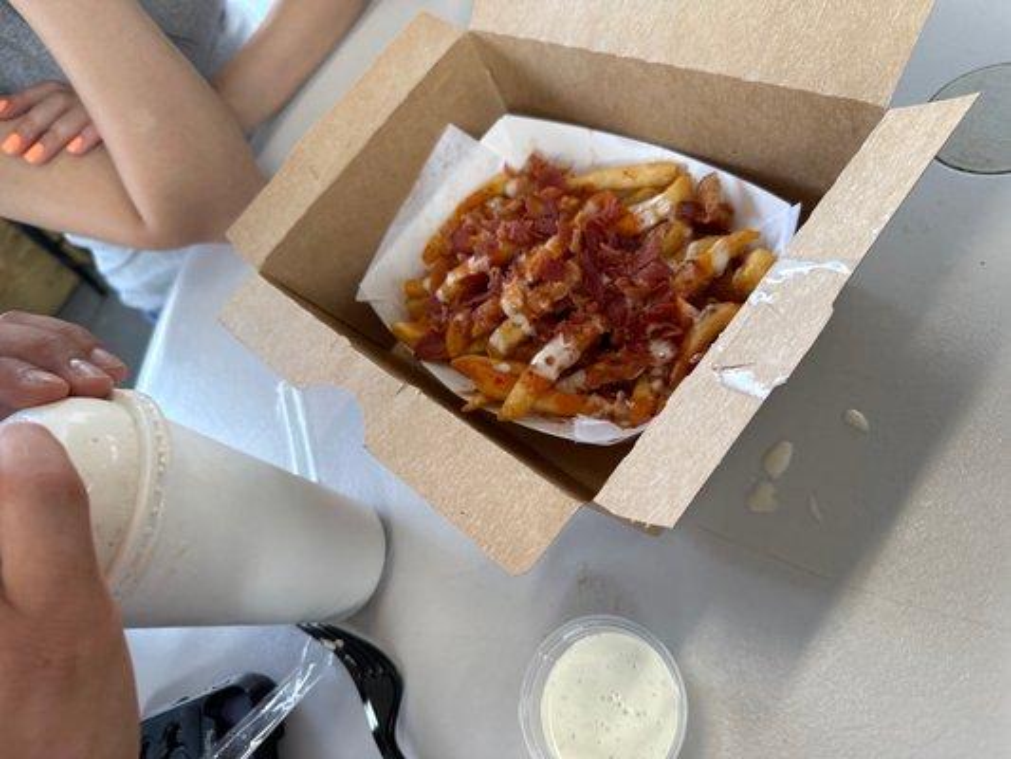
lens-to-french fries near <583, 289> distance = 21.6 in
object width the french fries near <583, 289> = 4.6 in
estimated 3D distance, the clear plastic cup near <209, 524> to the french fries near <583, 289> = 7.6 in
